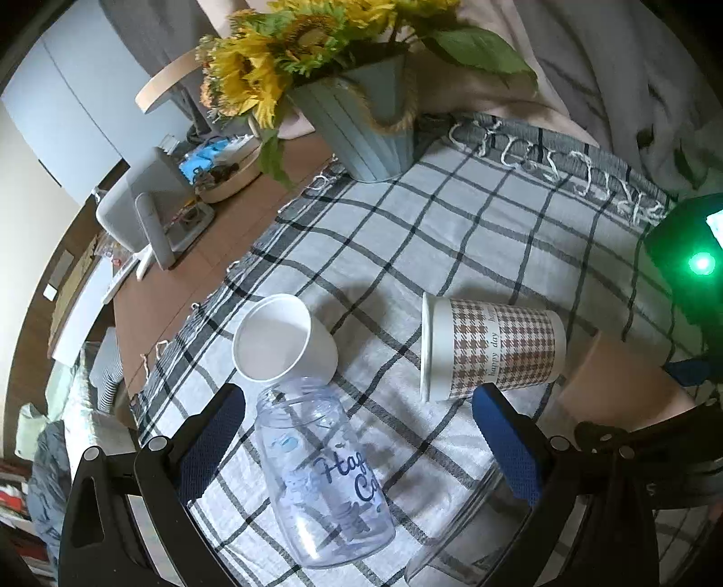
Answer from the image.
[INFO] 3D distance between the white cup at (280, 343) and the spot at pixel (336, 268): 11.1 cm
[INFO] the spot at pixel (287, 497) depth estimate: 12.3 cm
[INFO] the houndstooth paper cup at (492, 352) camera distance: 14.0 cm
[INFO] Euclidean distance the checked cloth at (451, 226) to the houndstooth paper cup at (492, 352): 16.3 cm
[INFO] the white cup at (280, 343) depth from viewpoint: 19.7 cm
